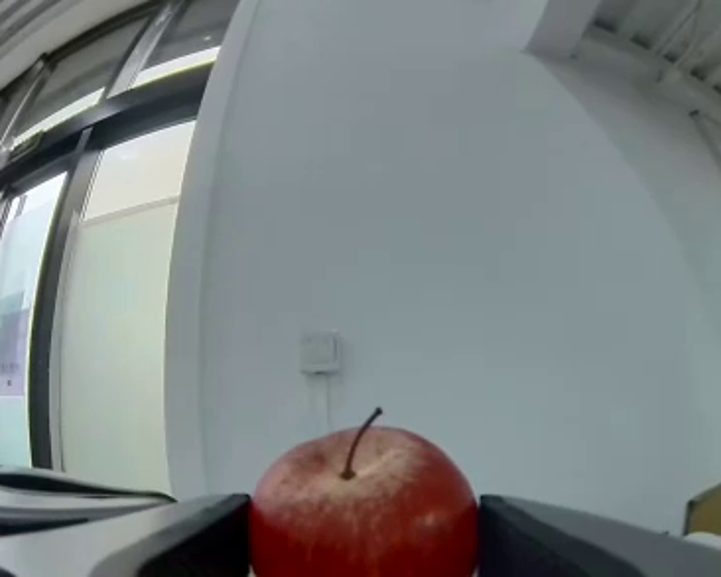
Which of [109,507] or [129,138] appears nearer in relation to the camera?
[109,507]

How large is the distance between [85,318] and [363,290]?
115.9 centimetres

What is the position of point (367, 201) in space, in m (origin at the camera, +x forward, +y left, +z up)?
(0.726, -0.017, 0.211)

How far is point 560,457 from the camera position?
537 millimetres

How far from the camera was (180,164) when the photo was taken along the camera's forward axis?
1.160 m

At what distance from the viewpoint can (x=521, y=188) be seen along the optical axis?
0.747m

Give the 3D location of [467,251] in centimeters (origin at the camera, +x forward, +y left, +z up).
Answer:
(68.9, -25.2, 9.3)

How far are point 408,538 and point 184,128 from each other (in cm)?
164.7

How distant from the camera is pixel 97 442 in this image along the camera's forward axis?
806 millimetres

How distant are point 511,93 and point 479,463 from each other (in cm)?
110.0

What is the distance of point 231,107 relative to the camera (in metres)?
0.834

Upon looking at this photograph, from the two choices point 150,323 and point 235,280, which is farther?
point 150,323

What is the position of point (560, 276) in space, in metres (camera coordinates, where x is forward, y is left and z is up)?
(0.672, -0.499, 0.045)

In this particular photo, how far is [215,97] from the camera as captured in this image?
84.9cm

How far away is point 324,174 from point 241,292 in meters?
0.358

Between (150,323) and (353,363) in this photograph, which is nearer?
(353,363)

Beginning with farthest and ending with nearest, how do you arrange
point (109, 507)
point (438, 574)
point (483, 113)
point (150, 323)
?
point (150, 323), point (483, 113), point (109, 507), point (438, 574)

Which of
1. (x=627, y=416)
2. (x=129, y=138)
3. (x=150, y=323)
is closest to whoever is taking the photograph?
(x=627, y=416)

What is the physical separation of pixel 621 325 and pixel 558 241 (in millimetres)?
282

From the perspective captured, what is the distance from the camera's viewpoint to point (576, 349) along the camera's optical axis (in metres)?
0.616

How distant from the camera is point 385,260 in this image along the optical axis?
68.1cm

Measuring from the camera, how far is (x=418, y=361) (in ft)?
2.012

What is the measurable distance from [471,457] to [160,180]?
1506 millimetres
